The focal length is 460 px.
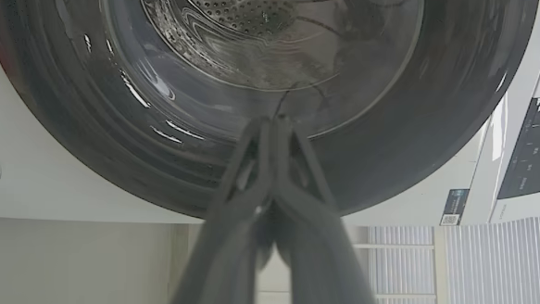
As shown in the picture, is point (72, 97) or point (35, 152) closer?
point (72, 97)

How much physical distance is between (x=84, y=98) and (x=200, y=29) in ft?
0.45

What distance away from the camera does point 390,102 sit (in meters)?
0.47

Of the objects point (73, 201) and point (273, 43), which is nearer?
point (273, 43)

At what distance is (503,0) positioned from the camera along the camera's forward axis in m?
0.37

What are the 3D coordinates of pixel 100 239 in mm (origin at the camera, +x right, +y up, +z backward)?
(-435, -222, -1215)

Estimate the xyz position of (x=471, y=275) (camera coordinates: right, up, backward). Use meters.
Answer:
(0.866, -0.532, -1.973)

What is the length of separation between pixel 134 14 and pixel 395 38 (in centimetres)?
27.0

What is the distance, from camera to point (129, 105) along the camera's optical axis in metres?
0.48

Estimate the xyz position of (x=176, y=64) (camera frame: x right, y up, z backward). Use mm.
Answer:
(-108, 100, -517)

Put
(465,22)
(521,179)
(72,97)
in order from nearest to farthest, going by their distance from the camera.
(465,22) < (72,97) < (521,179)

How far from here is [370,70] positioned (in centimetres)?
46.7

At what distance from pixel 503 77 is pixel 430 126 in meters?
0.09

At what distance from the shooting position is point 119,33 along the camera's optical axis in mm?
459

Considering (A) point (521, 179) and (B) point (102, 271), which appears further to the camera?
(B) point (102, 271)

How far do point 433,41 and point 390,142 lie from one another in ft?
0.39

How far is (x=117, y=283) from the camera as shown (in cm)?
132.1

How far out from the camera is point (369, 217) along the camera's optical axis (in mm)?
602

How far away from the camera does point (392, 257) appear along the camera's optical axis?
6.616 ft

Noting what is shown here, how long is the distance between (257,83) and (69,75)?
196mm

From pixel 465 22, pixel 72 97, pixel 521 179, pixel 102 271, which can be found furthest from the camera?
pixel 102 271

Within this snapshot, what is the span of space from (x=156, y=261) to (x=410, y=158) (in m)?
1.33

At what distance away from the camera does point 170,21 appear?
0.48 m
